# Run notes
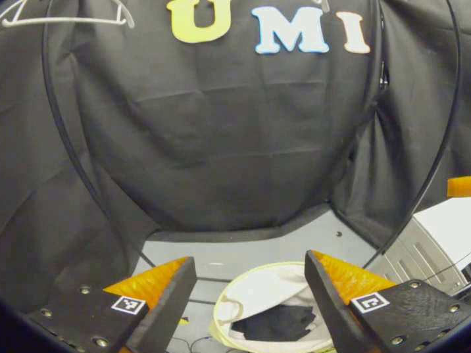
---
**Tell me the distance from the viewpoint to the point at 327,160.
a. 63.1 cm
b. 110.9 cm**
b

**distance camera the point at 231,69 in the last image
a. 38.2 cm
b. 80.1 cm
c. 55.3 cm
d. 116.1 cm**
b

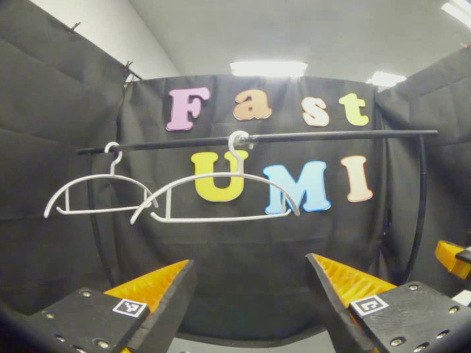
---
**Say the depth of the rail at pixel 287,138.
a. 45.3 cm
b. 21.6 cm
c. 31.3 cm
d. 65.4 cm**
a

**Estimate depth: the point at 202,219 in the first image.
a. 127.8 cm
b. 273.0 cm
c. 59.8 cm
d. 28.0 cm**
a

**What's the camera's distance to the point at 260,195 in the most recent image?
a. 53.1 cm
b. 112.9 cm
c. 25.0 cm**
b

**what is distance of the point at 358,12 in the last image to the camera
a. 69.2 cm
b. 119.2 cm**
b

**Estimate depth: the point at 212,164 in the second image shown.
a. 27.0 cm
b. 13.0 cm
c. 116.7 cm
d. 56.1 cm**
c

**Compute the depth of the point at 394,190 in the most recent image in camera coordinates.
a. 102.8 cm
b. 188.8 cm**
a

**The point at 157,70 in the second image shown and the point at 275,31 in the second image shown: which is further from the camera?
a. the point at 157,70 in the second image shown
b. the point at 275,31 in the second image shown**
a

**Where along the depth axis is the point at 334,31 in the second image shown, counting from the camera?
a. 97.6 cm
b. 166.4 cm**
b

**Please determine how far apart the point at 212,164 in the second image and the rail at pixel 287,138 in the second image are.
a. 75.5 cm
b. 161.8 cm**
a

